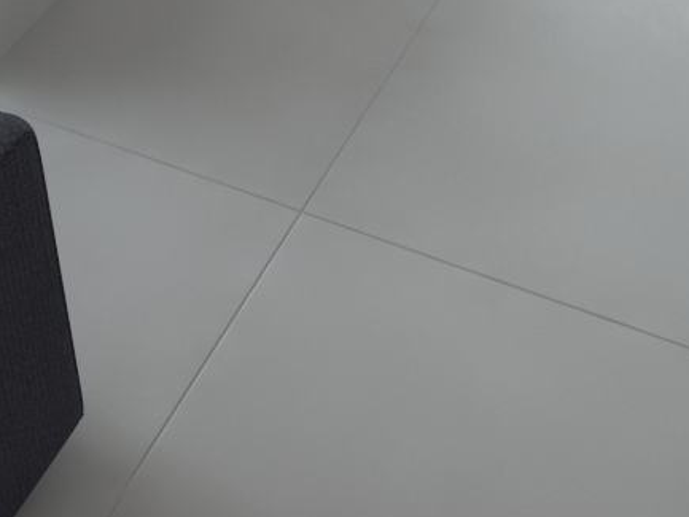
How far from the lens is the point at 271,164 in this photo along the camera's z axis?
77.8 inches

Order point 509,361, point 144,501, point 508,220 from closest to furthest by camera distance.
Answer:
1. point 144,501
2. point 509,361
3. point 508,220

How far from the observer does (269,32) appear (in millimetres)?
2164

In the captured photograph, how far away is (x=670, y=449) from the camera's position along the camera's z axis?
5.55 feet

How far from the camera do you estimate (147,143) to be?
2.00m

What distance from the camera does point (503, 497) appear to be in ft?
5.41

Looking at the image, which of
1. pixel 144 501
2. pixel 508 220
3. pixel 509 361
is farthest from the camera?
pixel 508 220

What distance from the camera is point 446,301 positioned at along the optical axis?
182 centimetres

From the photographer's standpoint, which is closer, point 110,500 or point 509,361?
point 110,500

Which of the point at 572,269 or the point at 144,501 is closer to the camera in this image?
the point at 144,501

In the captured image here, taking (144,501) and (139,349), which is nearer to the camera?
(144,501)

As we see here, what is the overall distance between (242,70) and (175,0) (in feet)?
0.67

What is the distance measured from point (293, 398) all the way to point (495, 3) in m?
0.81

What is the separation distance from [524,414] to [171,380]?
0.42m

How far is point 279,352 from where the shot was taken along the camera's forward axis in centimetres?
177

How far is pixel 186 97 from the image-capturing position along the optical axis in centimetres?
206

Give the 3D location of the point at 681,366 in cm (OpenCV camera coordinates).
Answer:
(41, 13, 177)

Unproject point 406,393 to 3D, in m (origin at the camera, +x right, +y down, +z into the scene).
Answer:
(0.07, 0.16, 1.73)

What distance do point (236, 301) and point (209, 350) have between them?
0.08m

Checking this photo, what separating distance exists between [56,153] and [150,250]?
233 mm

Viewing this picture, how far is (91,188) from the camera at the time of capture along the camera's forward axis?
194cm

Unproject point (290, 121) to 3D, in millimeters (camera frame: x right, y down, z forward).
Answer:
(-78, -196, 2034)

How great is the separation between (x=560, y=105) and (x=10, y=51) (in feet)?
2.75
